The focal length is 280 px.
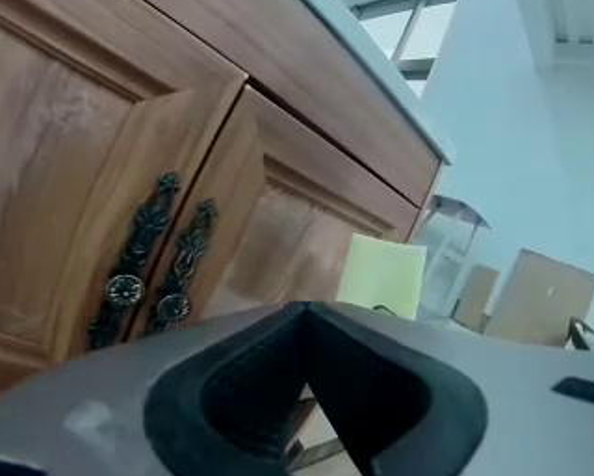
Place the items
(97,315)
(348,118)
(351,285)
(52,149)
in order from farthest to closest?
(351,285) > (348,118) > (97,315) > (52,149)

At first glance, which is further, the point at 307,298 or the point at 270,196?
the point at 307,298

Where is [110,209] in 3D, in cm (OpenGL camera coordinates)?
(-11.2, 1.3, -15.1)

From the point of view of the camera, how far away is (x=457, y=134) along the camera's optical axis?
229.6 cm

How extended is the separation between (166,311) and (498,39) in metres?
3.50

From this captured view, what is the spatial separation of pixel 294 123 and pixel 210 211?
0.289 ft

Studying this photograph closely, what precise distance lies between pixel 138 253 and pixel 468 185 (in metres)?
2.58

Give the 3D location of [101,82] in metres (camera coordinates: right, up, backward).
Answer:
(-0.111, 0.080, -0.121)

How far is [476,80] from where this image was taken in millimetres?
2205

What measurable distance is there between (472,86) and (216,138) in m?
3.07

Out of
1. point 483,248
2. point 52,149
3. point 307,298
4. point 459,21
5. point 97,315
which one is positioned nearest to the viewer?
point 52,149

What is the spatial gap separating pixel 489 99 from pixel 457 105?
1.042 feet

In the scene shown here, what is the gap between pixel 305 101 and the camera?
0.19 metres

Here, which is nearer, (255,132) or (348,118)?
(255,132)

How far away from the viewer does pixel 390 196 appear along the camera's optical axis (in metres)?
0.30

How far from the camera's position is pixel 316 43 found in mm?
175

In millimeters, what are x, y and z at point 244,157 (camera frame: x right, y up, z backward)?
(-37, 55, -185)

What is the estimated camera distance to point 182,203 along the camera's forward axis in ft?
0.57

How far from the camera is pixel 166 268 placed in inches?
7.18

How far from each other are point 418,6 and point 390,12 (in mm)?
591

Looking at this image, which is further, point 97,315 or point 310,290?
point 310,290

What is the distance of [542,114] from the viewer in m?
1.74

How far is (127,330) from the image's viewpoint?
18.4 centimetres
